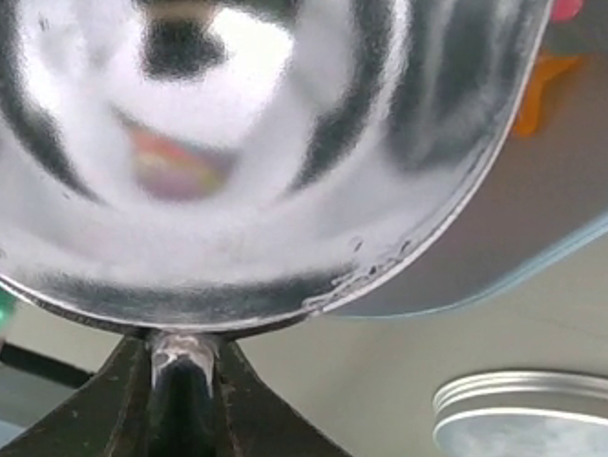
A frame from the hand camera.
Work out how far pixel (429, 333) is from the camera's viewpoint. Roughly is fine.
22 centimeters
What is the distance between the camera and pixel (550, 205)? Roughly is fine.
12 centimeters
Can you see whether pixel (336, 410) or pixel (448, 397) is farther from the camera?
Pixel (336, 410)
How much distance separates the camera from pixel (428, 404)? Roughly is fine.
26 centimeters
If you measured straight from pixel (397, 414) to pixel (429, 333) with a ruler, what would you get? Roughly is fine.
7 centimeters
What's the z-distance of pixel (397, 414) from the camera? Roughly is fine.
28 centimeters
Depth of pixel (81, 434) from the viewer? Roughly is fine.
8 centimeters
